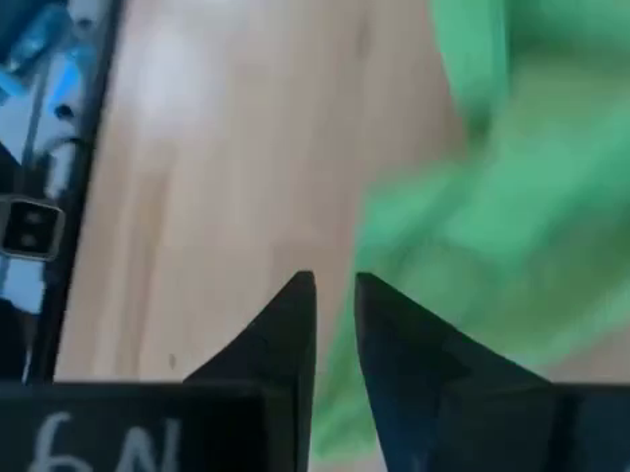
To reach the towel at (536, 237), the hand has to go right.
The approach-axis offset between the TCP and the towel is 7.3 centimeters.
